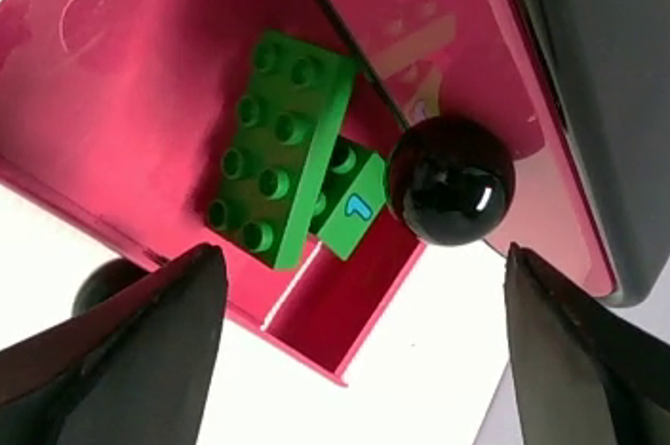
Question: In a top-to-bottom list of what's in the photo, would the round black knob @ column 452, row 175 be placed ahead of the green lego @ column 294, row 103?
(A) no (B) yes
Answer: (A)

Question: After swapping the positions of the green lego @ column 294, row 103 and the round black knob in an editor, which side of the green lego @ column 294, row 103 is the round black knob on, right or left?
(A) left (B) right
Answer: (A)

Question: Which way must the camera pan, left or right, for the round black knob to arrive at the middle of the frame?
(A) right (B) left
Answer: (A)

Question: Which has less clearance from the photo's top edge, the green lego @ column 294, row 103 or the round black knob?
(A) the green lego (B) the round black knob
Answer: (A)

